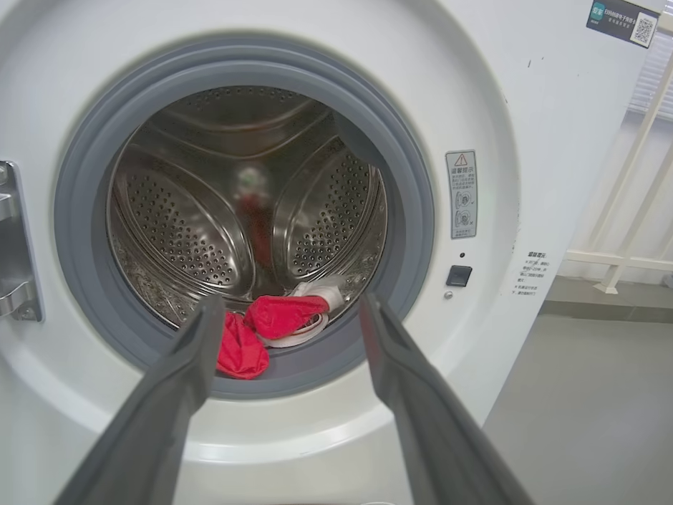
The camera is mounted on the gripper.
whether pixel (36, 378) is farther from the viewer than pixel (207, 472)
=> No.
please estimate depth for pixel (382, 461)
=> Approx. 0.426 m.
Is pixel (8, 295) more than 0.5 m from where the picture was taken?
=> No.
